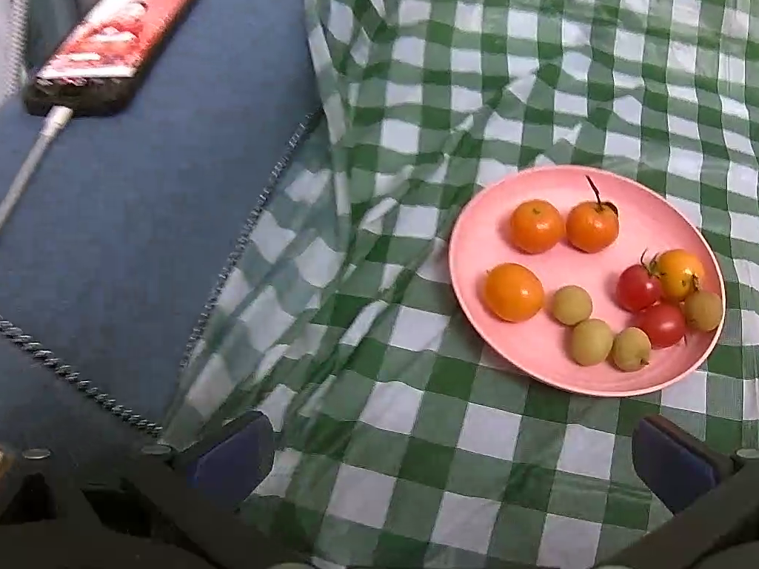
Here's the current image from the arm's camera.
<question>If a zoomed-in crop is centered on the orange-yellow tomato @ (514,295) and I want it on the phone instead, which way do I slide the crop, right or left?
(1) left (2) right</question>
<answer>(1)</answer>
<question>Along the image's horizontal, which way should someone push the orange-yellow tomato @ (514,295) to move it toward the phone, right or left?
(1) left (2) right</question>
<answer>(1)</answer>
<question>If the goal is to get the pink plate @ (654,226) farther from the photo's vertical midline, should I tap its left or right side?
(1) right (2) left</question>
<answer>(2)</answer>
<question>Should the operator aim the camera further right or left to push the pink plate @ (654,226) out of the frame sooner?
(1) left (2) right</question>
<answer>(1)</answer>
